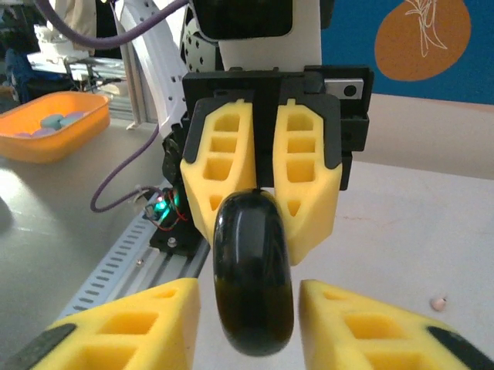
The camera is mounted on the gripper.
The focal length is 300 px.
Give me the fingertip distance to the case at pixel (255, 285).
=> 22 mm
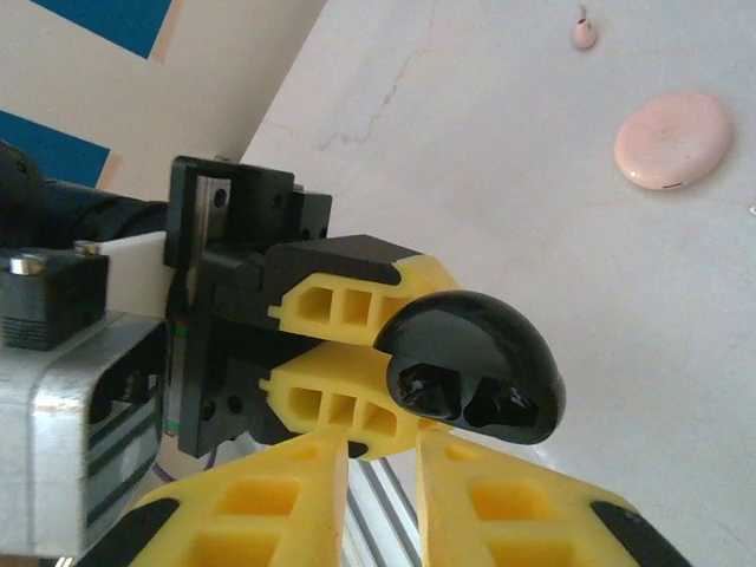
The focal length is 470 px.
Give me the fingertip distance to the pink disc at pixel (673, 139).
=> 219 mm
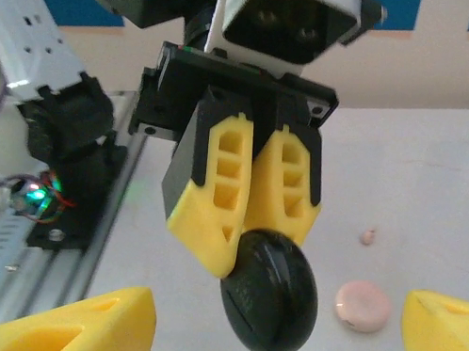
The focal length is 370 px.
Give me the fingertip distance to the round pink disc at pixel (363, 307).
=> 271 mm
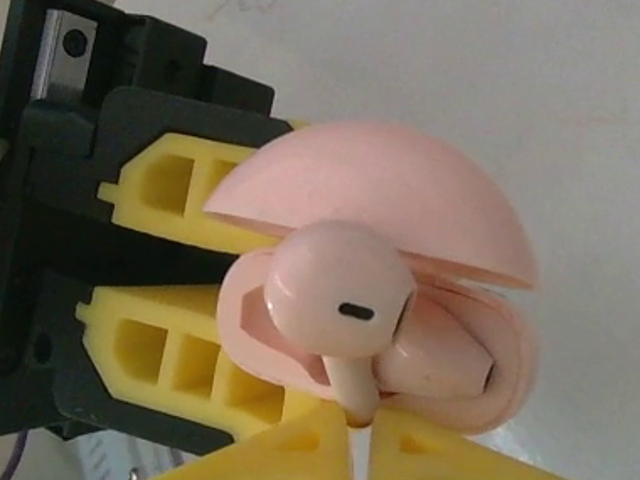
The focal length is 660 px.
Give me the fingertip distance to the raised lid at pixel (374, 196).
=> 38 mm
